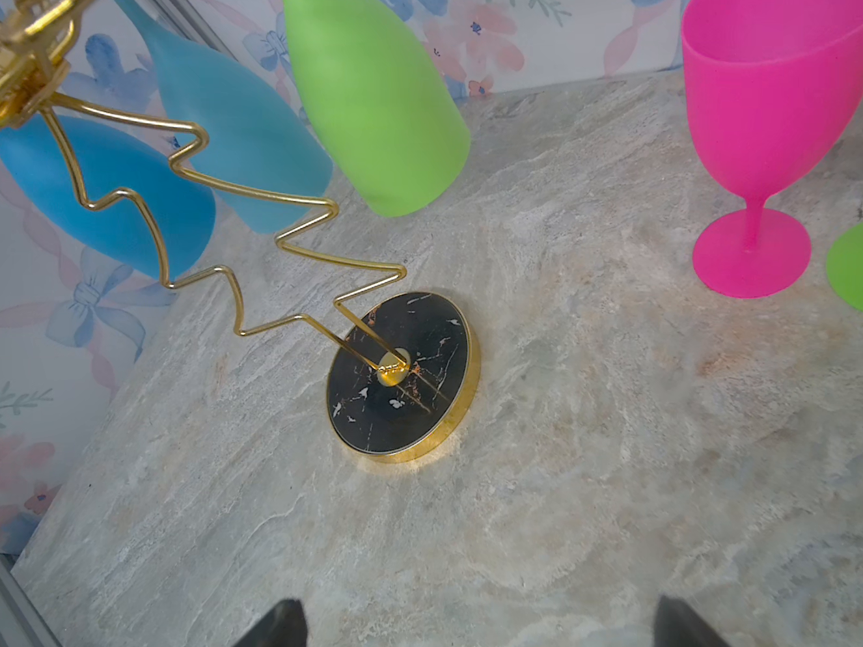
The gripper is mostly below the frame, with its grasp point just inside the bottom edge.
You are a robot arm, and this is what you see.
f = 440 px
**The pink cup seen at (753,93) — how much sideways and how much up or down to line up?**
12.4 cm right; 10.4 cm up

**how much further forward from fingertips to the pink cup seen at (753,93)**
16.1 cm

